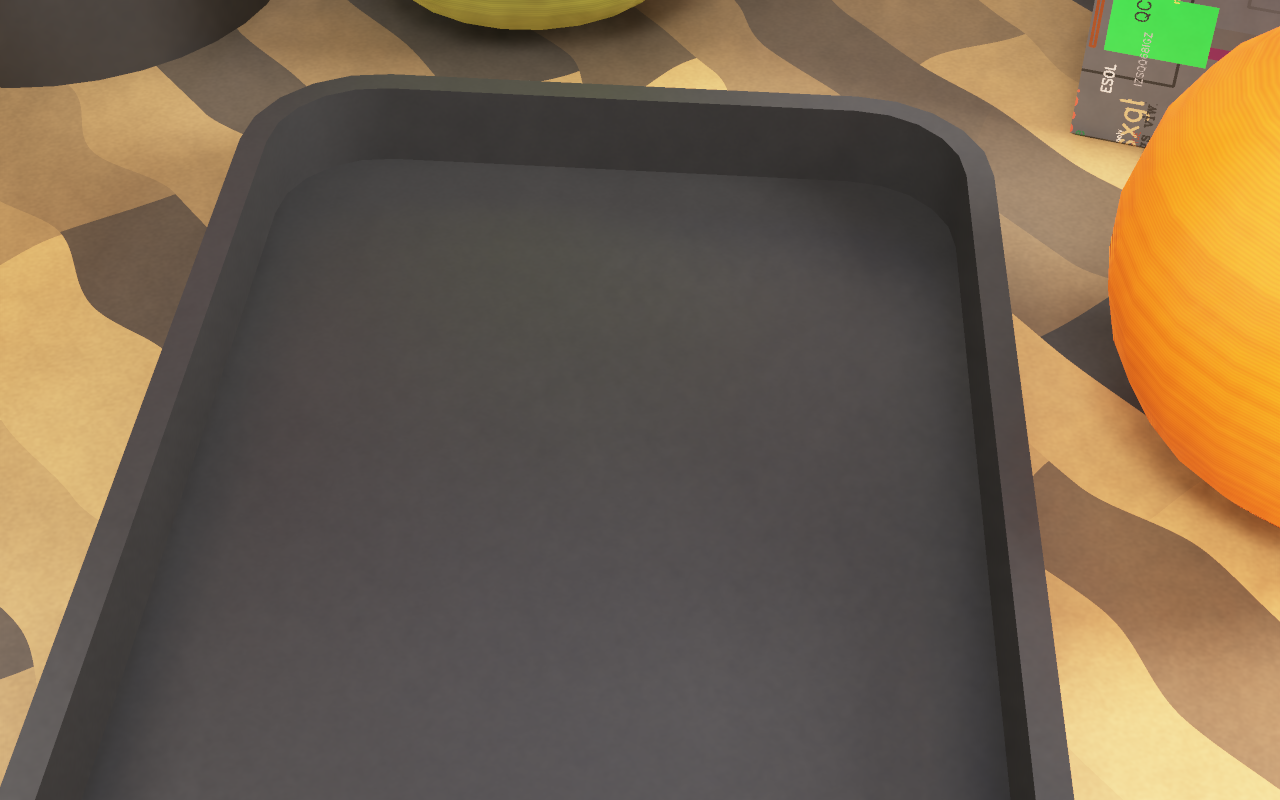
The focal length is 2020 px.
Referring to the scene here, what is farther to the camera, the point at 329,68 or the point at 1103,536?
the point at 329,68

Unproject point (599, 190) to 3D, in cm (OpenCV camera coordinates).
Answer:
(-0.7, -3.4, 32.7)

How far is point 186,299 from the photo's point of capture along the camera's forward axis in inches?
11.12

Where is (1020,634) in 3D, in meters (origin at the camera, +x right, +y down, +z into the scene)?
(0.045, 0.028, 0.238)

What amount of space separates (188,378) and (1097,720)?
127mm

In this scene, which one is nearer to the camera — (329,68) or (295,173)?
(295,173)

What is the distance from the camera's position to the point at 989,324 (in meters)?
0.282

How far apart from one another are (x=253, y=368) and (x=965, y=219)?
0.358ft

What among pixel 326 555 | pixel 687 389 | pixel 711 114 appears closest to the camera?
pixel 326 555

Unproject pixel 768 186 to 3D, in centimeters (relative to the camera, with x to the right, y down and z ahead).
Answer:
(2.1, -3.5, 32.9)

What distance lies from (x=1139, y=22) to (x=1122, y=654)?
0.120 m

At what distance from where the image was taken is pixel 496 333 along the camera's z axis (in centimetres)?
30.0

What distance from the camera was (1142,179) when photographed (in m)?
0.260

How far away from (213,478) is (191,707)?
0.133 feet

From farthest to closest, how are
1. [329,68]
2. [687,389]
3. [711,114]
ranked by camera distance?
[329,68]
[711,114]
[687,389]

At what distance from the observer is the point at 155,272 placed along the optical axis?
12.36 inches

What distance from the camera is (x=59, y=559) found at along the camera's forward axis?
0.267m

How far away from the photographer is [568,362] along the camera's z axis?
0.967 ft

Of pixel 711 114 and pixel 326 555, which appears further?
pixel 711 114

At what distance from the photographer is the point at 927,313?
305 mm

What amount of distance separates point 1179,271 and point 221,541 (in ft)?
0.418

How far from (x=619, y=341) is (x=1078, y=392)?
68mm

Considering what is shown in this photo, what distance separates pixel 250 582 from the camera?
0.261m
